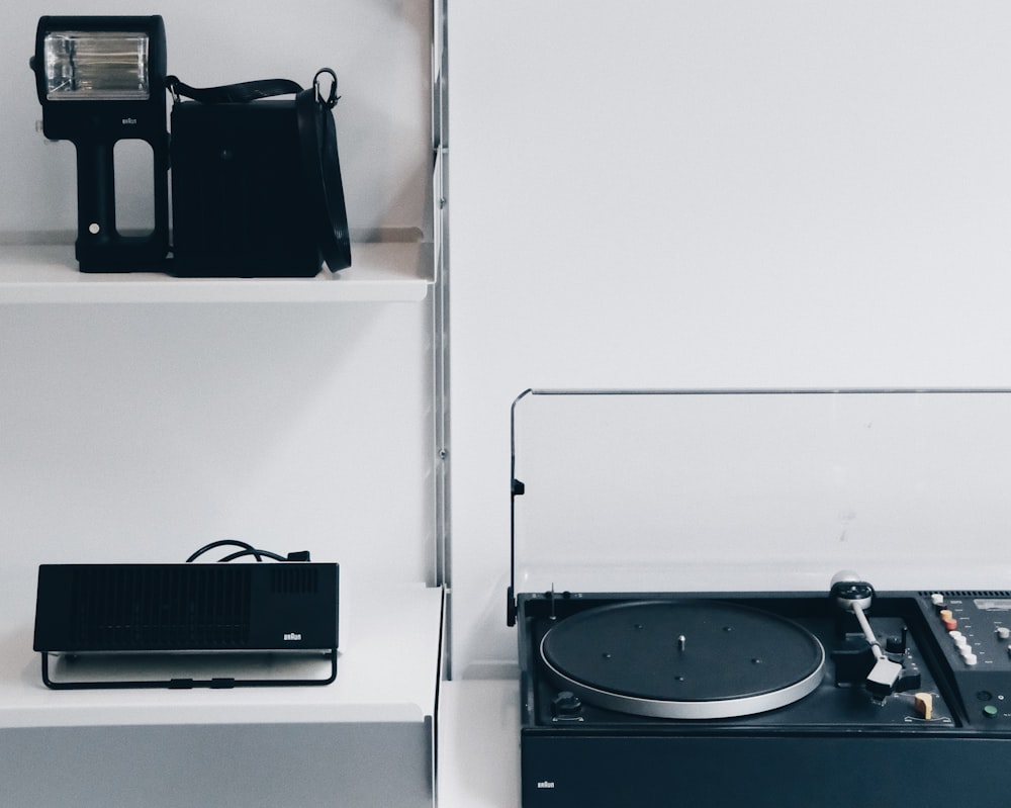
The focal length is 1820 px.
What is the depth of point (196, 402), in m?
2.025
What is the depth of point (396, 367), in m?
2.023
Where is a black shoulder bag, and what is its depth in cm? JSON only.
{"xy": [257, 181], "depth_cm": 176.6}
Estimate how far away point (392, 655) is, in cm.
182.7
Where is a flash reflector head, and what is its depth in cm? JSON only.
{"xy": [99, 60], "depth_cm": 176.2}
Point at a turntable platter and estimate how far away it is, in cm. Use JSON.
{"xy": [683, 658], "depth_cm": 184.6}
